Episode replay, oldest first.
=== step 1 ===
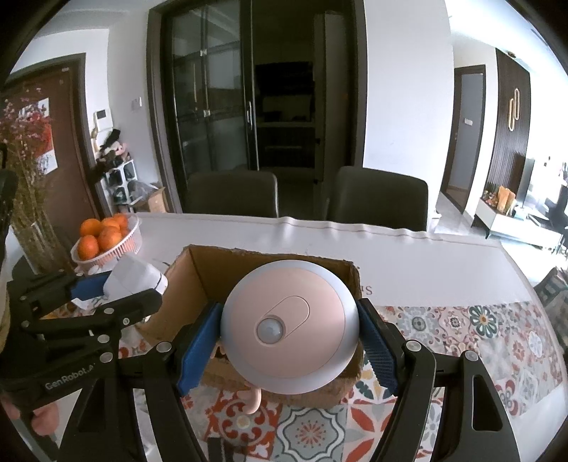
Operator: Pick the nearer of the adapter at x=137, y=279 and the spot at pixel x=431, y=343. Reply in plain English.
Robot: The adapter at x=137, y=279 is closest.
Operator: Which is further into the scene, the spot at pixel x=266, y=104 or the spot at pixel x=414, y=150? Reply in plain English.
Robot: The spot at pixel x=266, y=104, by depth.
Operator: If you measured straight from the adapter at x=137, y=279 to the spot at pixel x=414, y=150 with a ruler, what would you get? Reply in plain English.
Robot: About 58.7 inches.
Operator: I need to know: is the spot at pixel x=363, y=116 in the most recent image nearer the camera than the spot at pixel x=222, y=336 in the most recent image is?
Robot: No
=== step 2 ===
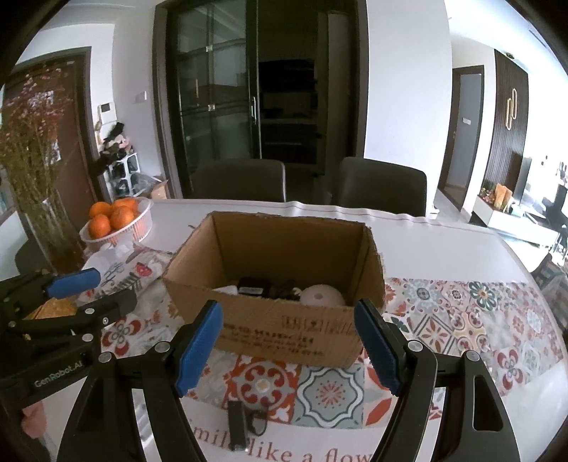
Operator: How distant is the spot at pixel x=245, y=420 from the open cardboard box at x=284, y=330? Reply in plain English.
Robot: Roughly 4.9 inches in a straight line.
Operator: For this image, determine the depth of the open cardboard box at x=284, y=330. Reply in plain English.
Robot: About 8.4 inches.
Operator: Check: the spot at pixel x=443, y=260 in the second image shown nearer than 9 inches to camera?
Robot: No
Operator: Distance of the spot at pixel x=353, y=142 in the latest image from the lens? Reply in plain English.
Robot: I'd say 51.7 inches.
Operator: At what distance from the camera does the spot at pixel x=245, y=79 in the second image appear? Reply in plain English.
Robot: The spot at pixel x=245, y=79 in the second image sits about 46.4 inches away.
